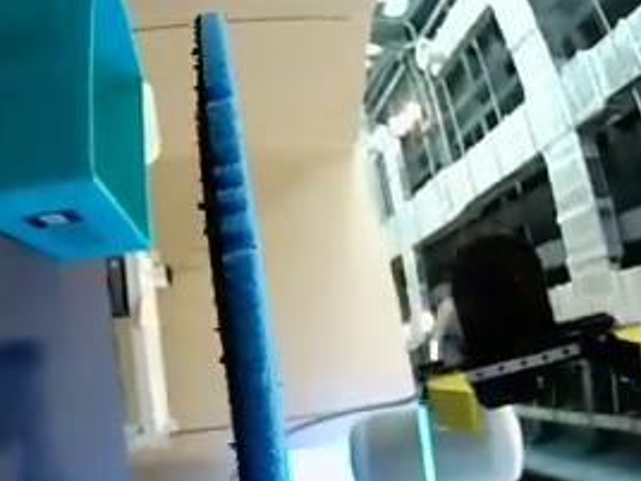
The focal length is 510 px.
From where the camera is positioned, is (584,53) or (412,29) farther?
(412,29)

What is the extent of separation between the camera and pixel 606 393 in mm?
5315

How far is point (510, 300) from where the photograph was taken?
32.0 cm

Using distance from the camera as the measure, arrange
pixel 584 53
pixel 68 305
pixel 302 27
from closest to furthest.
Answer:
pixel 68 305 < pixel 302 27 < pixel 584 53

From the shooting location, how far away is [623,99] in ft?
14.97

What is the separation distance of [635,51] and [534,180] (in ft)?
7.52

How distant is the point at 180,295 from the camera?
2411mm

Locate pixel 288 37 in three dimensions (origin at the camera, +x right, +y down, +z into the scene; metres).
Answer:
(-0.145, -1.028, 2.403)

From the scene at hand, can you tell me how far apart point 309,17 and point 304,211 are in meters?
1.03

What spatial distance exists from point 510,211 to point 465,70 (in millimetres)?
2093

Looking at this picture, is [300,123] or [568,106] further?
[568,106]

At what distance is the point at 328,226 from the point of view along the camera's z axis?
272.8 centimetres

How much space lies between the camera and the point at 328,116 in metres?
2.82

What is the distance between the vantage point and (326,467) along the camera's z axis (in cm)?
185.3

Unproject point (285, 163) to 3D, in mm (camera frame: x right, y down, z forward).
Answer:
(-193, -439, 2865)

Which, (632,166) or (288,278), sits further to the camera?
(632,166)

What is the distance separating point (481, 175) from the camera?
6401 millimetres

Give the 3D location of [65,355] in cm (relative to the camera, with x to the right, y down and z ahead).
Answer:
(-35.8, 15.5, 63.4)

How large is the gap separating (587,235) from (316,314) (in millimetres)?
3885

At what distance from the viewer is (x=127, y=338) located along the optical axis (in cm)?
178.6

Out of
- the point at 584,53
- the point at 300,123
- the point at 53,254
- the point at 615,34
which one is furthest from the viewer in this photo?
the point at 584,53

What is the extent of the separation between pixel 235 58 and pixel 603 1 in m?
4.52

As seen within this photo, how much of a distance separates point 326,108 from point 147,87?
3.240 feet
